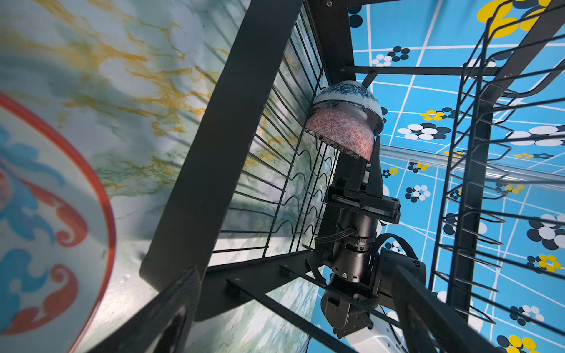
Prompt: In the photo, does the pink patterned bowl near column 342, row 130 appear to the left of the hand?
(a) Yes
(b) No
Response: (b)

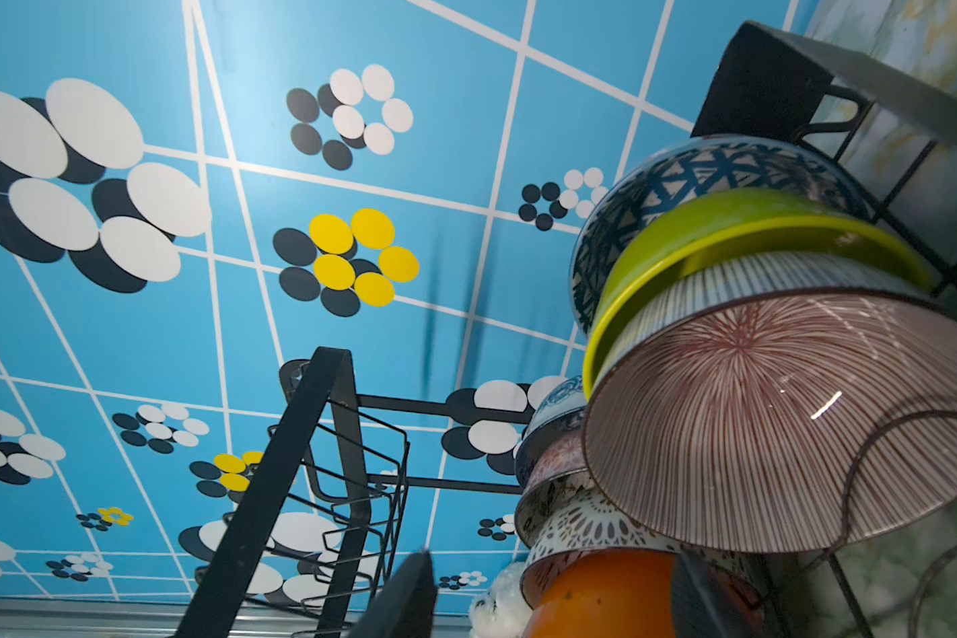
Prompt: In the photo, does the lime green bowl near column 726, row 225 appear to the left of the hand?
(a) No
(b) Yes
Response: (a)

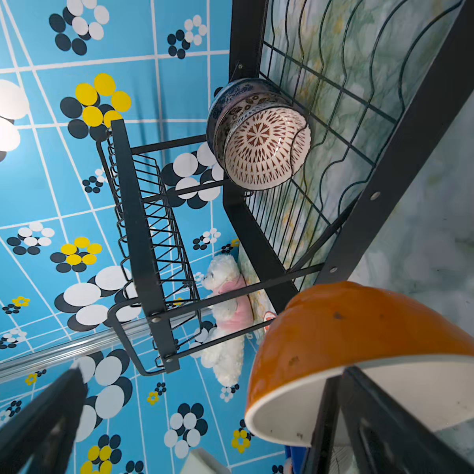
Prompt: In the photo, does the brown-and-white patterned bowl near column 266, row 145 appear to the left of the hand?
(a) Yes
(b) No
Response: (b)

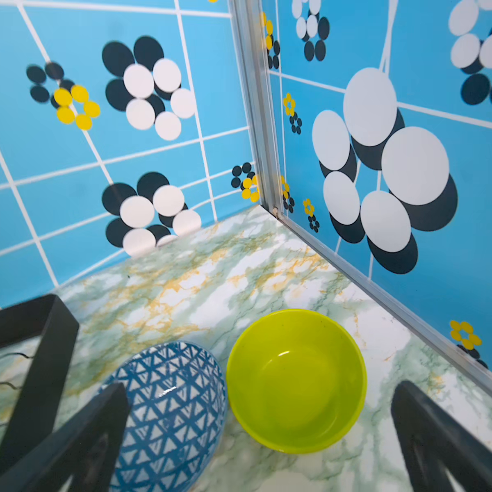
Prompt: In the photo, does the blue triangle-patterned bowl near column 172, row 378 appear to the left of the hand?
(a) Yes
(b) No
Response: (a)

